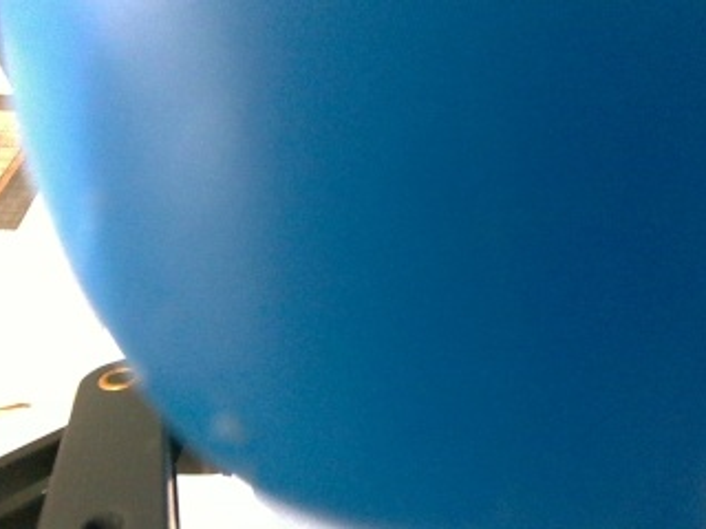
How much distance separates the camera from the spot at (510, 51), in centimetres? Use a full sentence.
The camera sees the spot at (510, 51) at a depth of 4.7 centimetres.
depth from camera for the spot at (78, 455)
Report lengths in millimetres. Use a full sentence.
Looking through the camera, the spot at (78, 455) is about 63 millimetres away.
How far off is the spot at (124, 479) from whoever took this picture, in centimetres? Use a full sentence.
The distance between the lens and the spot at (124, 479) is 6.0 centimetres.
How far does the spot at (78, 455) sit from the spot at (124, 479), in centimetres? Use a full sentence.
Measured point to point, the spot at (124, 479) and the spot at (78, 455) are 0.9 centimetres apart.
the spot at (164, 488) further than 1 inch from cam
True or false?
true
